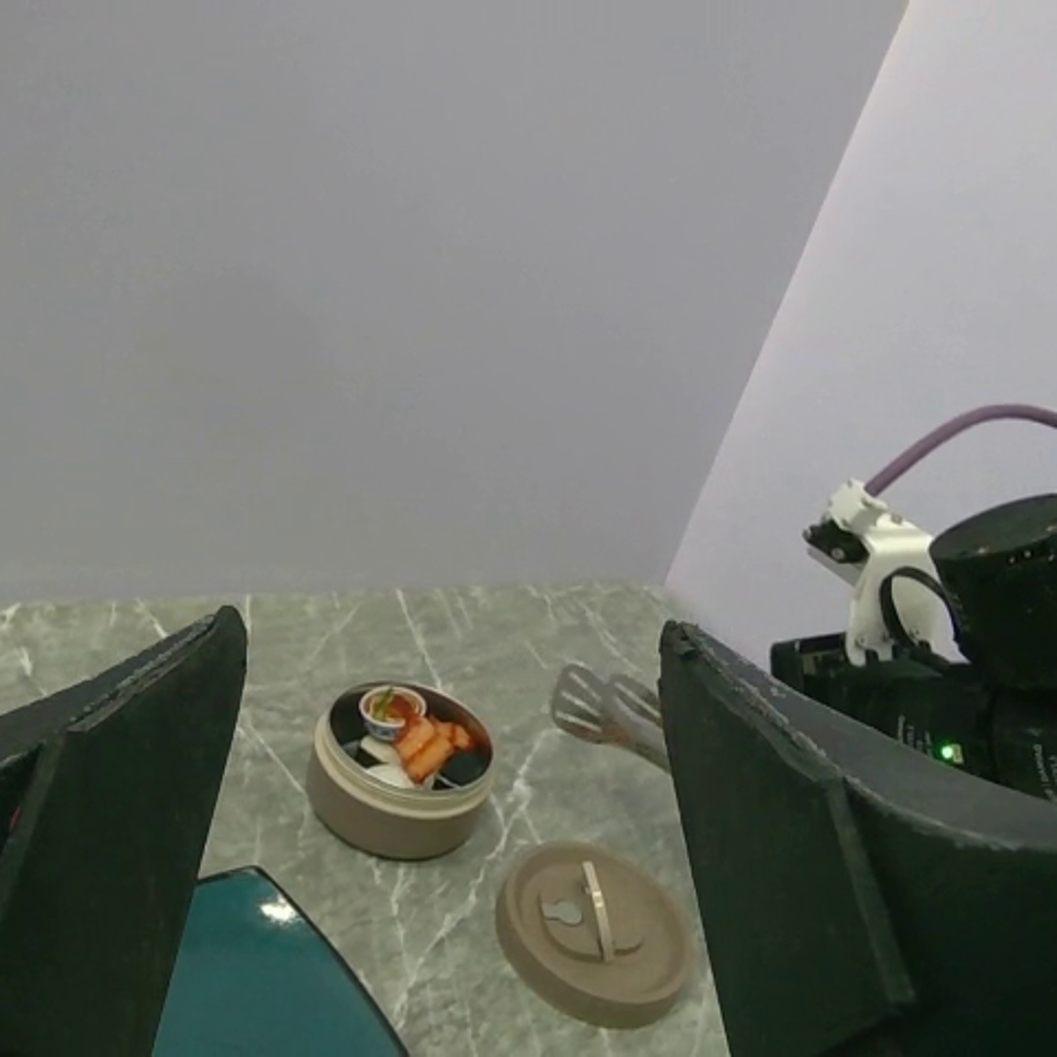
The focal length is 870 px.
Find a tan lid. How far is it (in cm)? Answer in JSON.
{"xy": [591, 934], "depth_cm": 48.7}
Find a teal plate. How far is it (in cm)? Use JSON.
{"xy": [263, 985], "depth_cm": 40.0}
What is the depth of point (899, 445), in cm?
81.9
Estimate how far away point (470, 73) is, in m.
0.630
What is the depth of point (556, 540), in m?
0.922
